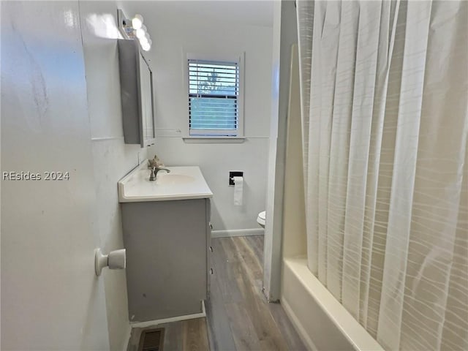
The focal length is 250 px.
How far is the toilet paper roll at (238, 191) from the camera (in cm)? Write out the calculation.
Edges: (238, 176), (238, 205)
True span ≈ 34.1 cm
Span in pixels = 205 - 176 = 29 px
Depth = focal length * true span / span in pixels = 250 * 34.1 / 29 = 294.0 cm
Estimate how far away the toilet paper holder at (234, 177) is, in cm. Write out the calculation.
Edges: (233, 171), (233, 186)
True span ≈ 17.6 cm
Span in pixels = 186 - 171 = 15 px
Depth = focal length * true span / span in pixels = 250 * 17.6 / 15 = 293.3 cm
